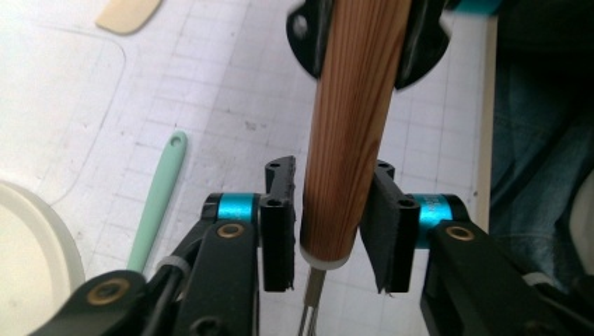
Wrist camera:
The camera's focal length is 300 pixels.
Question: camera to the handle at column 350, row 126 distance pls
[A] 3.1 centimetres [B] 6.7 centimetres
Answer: B

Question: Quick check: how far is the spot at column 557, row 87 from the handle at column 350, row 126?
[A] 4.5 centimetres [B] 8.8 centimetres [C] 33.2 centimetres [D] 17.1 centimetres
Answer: C

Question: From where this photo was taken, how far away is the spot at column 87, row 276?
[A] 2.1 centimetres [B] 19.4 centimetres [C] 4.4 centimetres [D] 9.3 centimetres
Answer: B

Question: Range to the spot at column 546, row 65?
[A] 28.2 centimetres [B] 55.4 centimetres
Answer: A

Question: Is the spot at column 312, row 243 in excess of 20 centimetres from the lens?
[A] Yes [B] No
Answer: B

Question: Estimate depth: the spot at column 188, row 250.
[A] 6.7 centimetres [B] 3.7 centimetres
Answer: A

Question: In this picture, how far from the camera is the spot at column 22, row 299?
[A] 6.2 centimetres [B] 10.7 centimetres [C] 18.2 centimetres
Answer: C

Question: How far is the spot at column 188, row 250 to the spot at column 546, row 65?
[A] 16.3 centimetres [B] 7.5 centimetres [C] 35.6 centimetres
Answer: C

